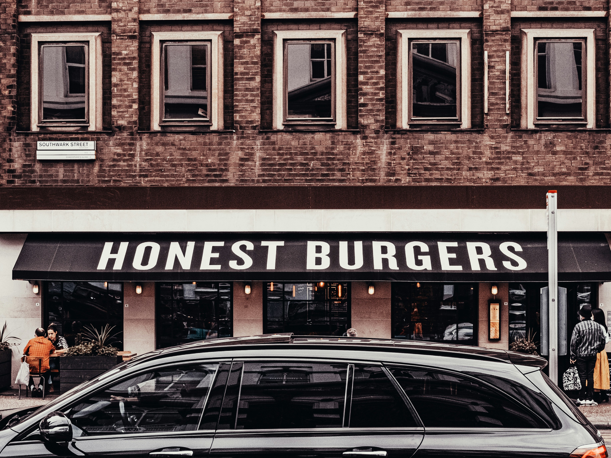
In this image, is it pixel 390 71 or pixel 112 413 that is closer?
pixel 112 413

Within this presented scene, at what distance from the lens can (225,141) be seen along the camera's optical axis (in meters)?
17.5

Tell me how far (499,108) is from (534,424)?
12282 millimetres

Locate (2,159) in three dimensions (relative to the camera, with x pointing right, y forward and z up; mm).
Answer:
(-6311, 17726, 1454)

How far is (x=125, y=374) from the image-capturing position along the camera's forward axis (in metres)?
5.86

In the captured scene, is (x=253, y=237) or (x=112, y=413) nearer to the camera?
(x=112, y=413)

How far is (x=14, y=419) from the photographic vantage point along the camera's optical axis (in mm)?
6197

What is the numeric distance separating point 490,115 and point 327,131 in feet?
11.1

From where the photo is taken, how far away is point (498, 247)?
16.6 metres

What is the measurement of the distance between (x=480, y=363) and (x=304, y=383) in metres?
1.25

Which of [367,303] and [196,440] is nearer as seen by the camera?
[196,440]

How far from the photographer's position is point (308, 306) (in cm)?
1741

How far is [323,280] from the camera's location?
16456 mm

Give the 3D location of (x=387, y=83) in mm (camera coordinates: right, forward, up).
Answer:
(1704, 17384, 3027)

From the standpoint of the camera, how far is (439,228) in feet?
55.6

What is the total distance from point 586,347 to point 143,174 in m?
9.43

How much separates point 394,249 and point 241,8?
19.4 feet

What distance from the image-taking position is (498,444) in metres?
5.56

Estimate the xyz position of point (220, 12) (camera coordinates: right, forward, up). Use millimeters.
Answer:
(-1776, 17543, 4536)

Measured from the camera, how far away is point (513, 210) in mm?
16858

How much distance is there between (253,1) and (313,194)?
13.7ft
